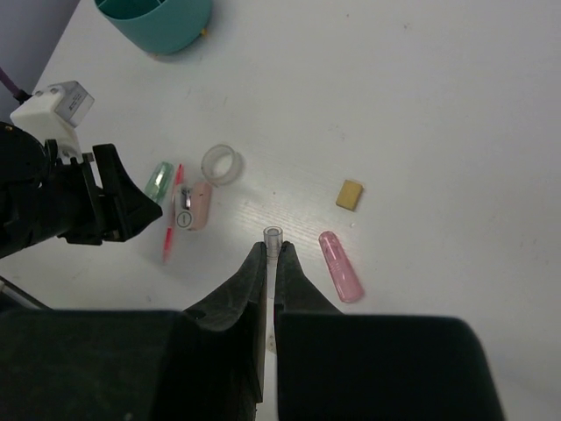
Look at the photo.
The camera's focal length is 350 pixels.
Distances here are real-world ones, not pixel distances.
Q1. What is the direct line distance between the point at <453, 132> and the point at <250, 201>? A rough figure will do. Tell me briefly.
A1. Estimated: 0.27 m.

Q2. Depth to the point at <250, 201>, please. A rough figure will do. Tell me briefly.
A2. 0.46 m or so.

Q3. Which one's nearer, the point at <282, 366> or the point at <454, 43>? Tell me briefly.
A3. The point at <282, 366>, I think.

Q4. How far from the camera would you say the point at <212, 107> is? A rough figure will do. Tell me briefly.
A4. Roughly 0.50 m.

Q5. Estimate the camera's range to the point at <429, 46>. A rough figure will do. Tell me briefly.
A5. Depth: 0.44 m.

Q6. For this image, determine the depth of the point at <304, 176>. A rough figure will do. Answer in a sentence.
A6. It's about 0.45 m away.

